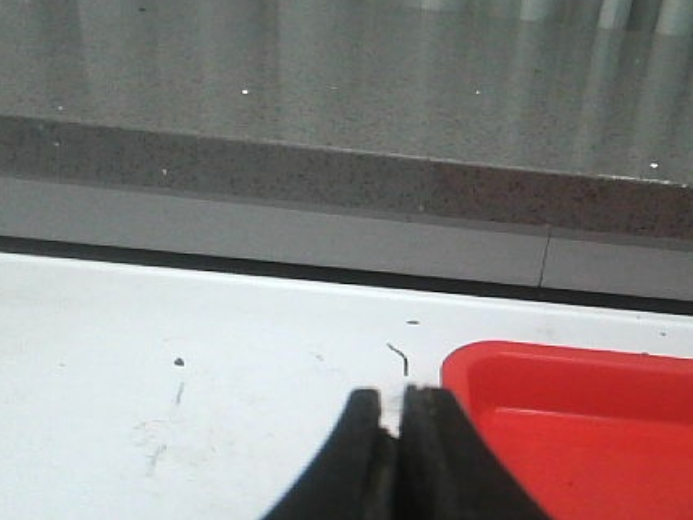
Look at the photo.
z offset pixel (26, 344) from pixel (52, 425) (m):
0.062
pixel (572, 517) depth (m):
0.351
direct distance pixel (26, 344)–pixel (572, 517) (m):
0.306
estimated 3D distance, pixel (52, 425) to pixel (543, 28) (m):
0.847
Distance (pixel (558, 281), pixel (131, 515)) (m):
0.324
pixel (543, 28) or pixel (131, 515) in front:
pixel (131, 515)
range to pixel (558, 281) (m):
0.544
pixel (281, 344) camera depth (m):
0.473
